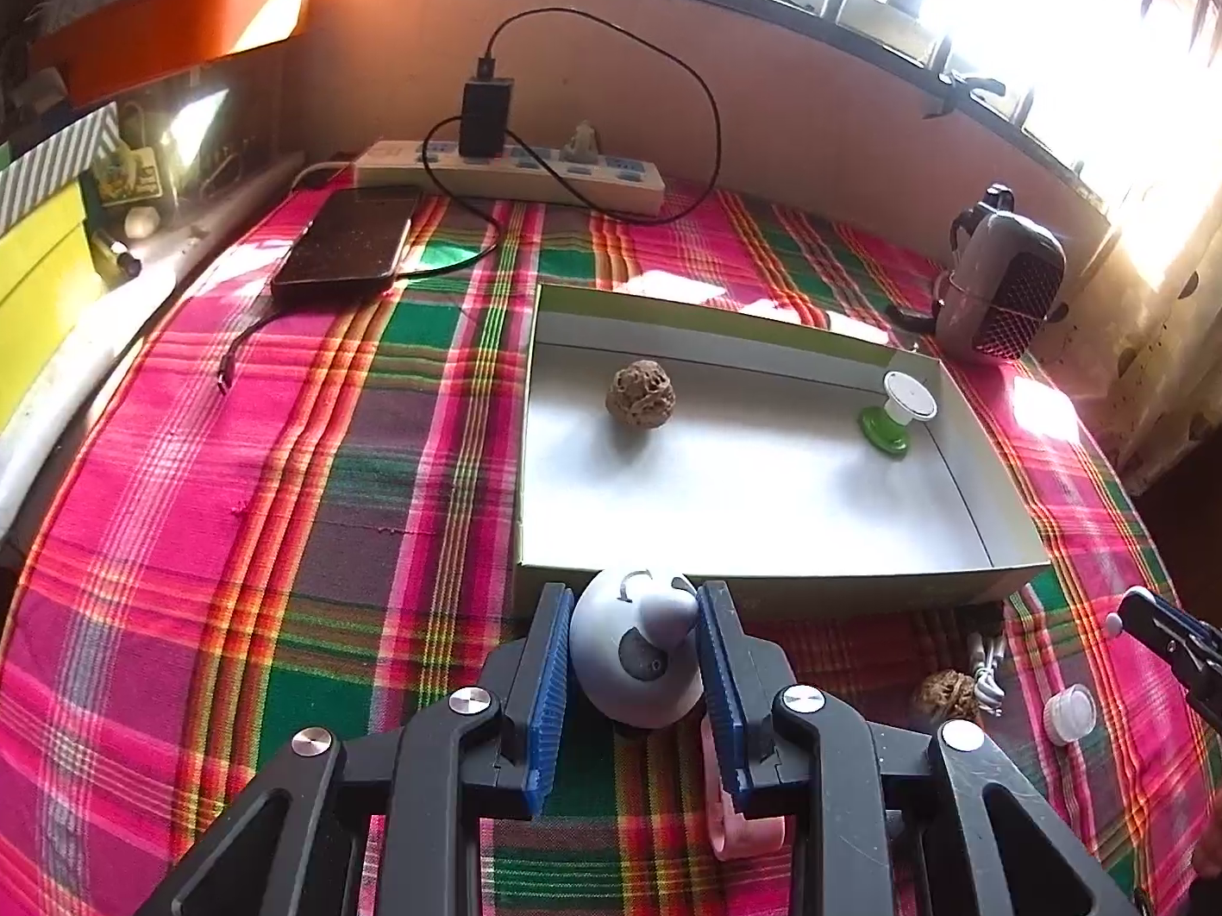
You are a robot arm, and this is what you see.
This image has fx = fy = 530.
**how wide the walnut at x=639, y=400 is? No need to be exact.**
3 centimeters

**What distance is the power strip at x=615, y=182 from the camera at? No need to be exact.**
38 centimeters

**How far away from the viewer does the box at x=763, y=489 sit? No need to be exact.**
23 centimeters

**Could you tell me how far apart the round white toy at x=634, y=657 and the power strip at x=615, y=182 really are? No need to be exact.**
38 centimeters

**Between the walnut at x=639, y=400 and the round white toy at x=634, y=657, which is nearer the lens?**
the round white toy

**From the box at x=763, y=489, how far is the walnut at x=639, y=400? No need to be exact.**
7 centimeters

